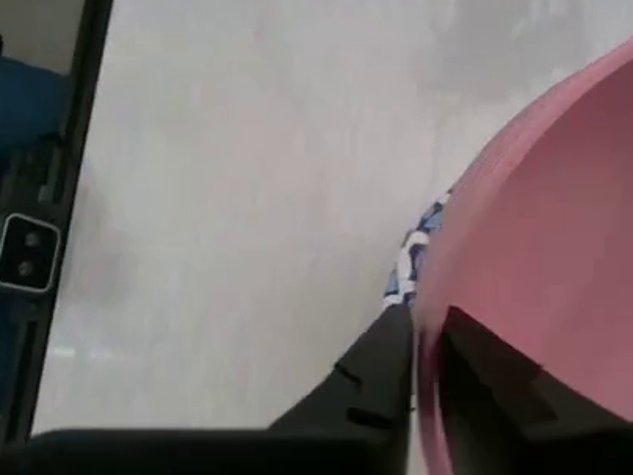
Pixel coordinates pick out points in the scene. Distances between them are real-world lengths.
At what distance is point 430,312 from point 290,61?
0.318m

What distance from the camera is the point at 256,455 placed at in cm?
3.5

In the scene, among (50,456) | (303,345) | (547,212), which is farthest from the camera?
(303,345)

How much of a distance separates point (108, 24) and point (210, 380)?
27.0 centimetres

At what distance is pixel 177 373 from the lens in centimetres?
33.9

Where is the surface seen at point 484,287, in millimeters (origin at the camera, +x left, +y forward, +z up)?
(-40, 117, -12)

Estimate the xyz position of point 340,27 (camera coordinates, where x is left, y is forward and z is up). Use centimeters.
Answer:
(-1.9, 37.4, 15.5)

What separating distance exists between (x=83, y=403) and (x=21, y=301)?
0.075m

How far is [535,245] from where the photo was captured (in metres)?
0.119

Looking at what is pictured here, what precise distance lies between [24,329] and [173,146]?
15.3cm

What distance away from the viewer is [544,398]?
0.200 feet

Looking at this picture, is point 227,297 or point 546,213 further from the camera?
point 227,297

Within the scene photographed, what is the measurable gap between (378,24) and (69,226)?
10.31 inches

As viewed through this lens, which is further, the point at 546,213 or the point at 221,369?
the point at 221,369

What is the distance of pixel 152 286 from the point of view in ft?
1.158

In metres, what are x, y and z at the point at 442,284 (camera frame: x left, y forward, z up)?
(-0.024, 0.093, -0.009)

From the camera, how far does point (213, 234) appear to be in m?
0.356

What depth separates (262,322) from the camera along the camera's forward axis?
13.36 inches

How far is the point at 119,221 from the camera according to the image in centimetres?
36.5

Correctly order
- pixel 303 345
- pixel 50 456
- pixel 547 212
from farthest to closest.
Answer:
pixel 303 345
pixel 547 212
pixel 50 456

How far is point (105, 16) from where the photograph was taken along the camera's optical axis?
1.294ft

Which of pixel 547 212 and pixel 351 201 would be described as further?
pixel 351 201

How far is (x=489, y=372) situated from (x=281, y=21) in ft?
1.189
